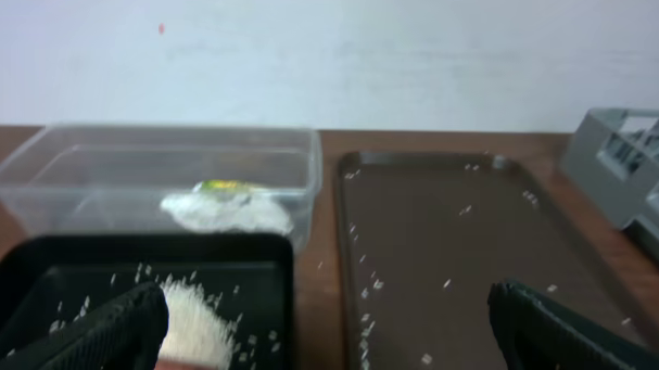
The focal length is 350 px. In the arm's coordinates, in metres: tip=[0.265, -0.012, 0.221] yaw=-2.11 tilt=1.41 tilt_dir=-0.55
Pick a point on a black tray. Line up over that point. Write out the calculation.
Black tray: at (59, 268)
Going straight down, the gripper lands: below the picture
Error right in the picture ≈ -0.259 m
Error up in the picture ≈ 0.180 m
Picture right, in the arm's axes = (cos(yaw), sin(yaw)) = (cos(-2.11), sin(-2.11)) = (-0.513, -0.858)
Picture up, in the arm's axes = (-sin(yaw), cos(yaw)) = (0.858, -0.513)
Move = error right · picture right + error up · picture up = -0.259 · (-0.513, -0.858) + 0.180 · (0.858, -0.513) = (0.287, 0.130) m
Target = tip + move = (0.265, -0.012) + (0.287, 0.130) = (0.552, 0.118) m
Length of the move = √(0.287² + 0.130²) = 0.315 m
Lined up before the move (within 0.02 m)? 0.315 ≥ 0.02, so no
